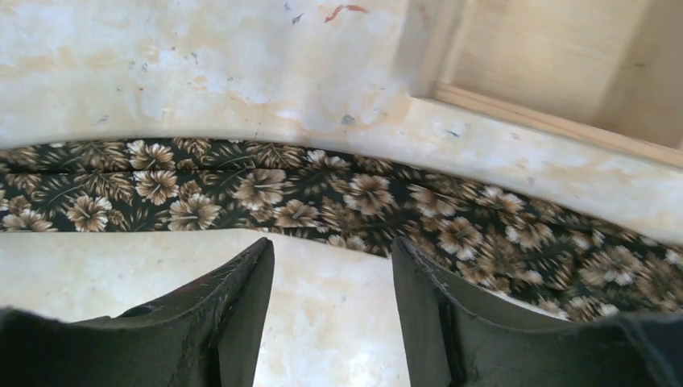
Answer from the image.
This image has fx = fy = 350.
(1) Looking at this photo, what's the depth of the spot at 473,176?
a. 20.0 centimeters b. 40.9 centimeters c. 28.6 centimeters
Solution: a
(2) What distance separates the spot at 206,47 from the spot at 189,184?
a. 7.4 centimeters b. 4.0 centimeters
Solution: a
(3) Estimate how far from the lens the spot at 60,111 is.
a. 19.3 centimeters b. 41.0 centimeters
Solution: a
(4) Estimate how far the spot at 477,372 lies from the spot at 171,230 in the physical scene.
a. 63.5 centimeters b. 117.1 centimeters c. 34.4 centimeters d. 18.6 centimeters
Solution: d
